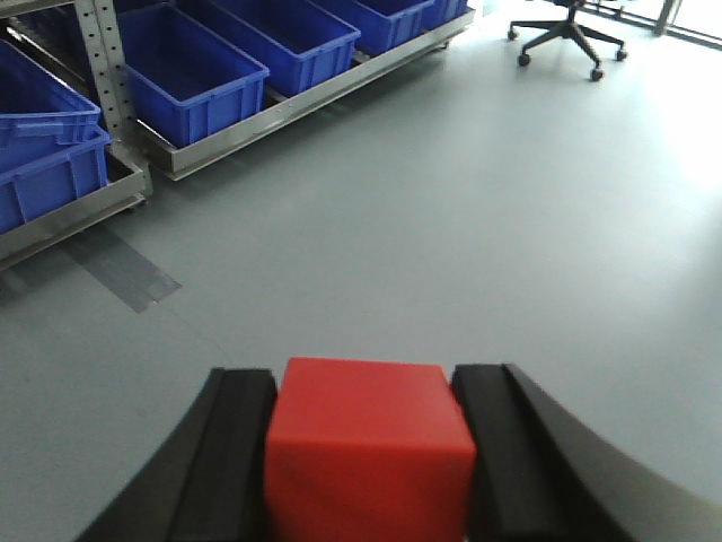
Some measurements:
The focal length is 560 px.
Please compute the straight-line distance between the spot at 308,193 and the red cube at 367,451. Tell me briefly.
roughly 182 cm

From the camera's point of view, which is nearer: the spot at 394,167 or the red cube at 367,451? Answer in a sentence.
The red cube at 367,451 is closest.

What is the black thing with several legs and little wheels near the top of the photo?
It is the wheeled base of an office chair.

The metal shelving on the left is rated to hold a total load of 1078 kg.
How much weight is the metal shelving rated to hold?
The metal shelving is rated to hold 1078 kg.

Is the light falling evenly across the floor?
No, the floor has a bright glare toward the upper right and is duller elsewhere.

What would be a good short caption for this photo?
Gripper holding a red block

